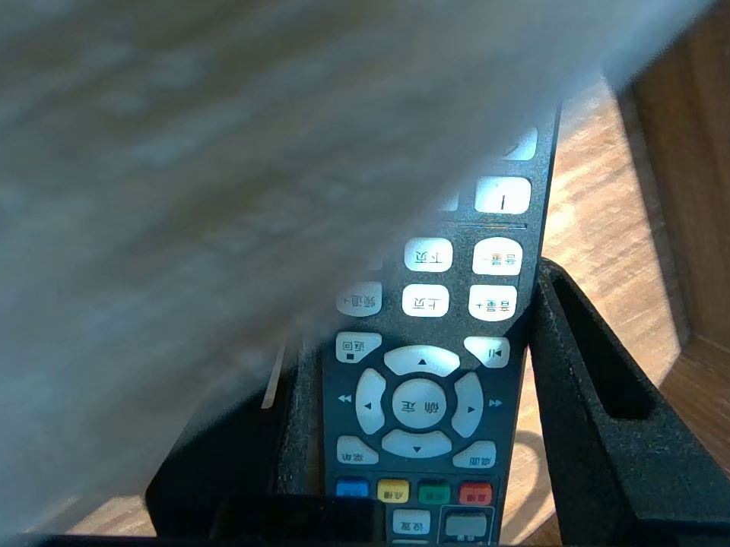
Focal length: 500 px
- How distant is pixel x=538, y=521 from pixel x=696, y=165 (centimetres)?
- 12.6 centimeters or so.
- Pixel x=557, y=216 is how far from the camera (centimetres)?
- It's 13.9 centimeters away.
- Pixel x=577, y=447: less than 18 centimeters from camera?
- yep
- Pixel x=561, y=195 is how far from pixel x=642, y=216 (centimetres)?
- About 2.7 centimeters, straight-line.
